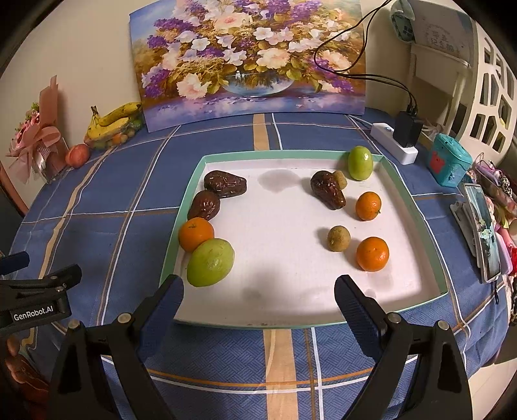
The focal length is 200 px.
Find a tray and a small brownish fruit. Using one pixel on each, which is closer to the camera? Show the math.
Tray: pixel (290, 237), depth ≈ 21.6 cm
Small brownish fruit: pixel (338, 238), depth ≈ 18.6 cm
Compare the depths: 18.6 < 21.6
Answer: small brownish fruit
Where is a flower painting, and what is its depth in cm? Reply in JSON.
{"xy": [252, 58], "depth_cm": 34.2}
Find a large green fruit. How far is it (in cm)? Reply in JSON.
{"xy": [211, 262], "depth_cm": 17.1}
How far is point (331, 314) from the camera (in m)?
0.161
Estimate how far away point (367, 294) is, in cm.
16.7
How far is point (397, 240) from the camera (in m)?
0.199
